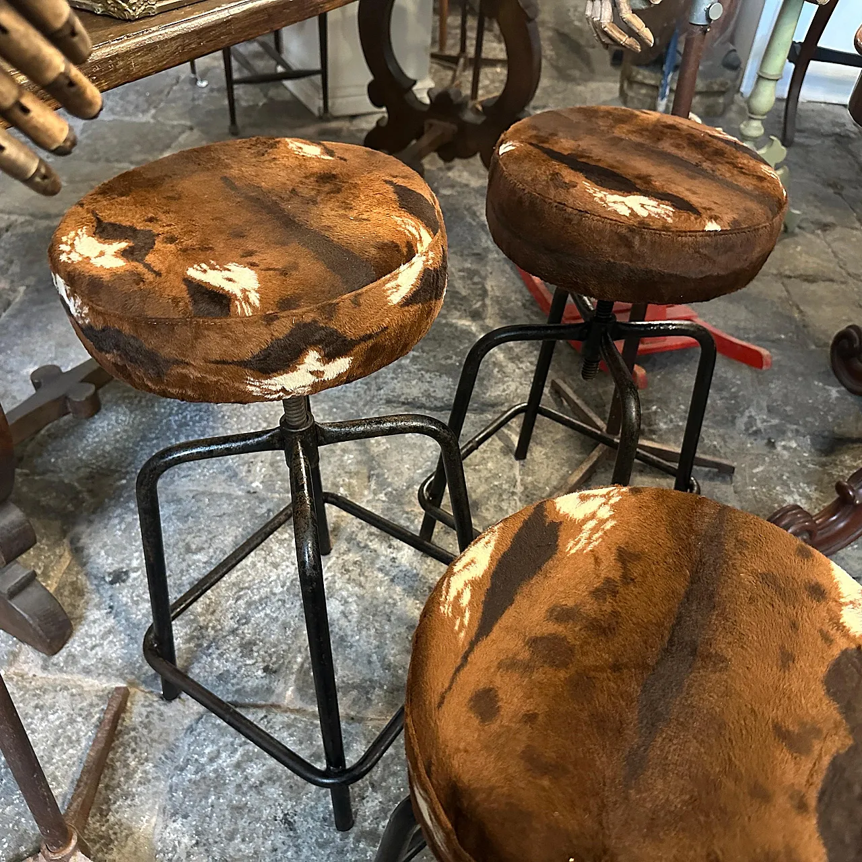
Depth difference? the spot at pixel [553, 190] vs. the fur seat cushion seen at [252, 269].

The gap is 201 mm.

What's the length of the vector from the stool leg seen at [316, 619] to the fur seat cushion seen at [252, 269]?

Straight line: 385 mm.

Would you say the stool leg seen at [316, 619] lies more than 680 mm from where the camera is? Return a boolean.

True

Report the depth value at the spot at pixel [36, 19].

Around 840 mm.

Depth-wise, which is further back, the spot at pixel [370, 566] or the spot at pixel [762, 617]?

The spot at pixel [370, 566] is deeper.

